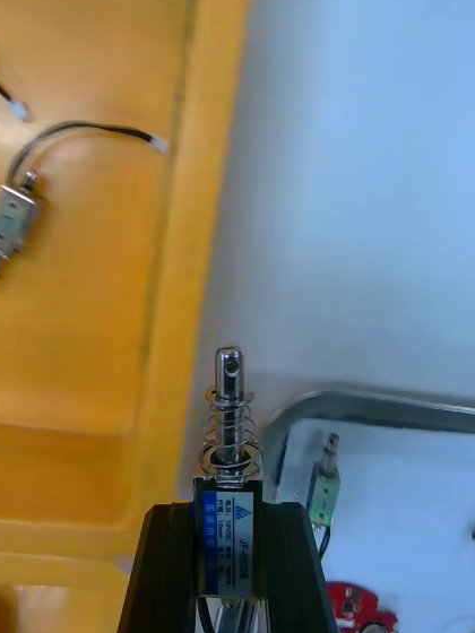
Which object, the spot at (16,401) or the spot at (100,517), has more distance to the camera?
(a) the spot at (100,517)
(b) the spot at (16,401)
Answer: (b)
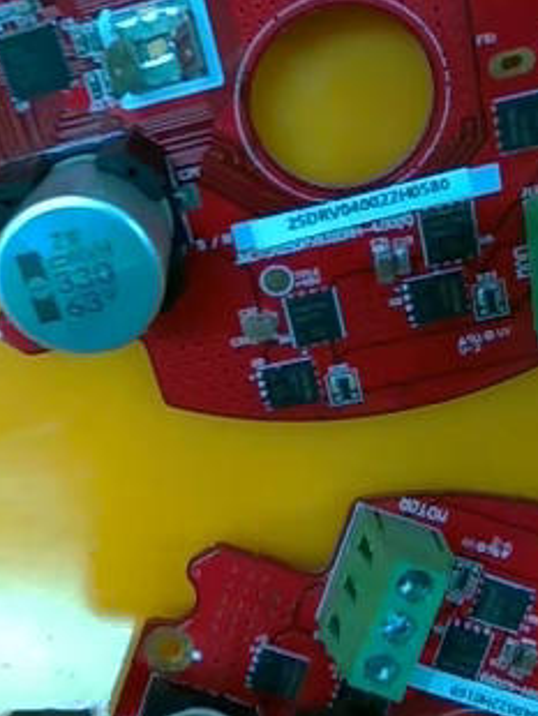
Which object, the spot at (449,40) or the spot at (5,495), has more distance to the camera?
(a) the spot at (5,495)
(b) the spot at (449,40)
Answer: (a)
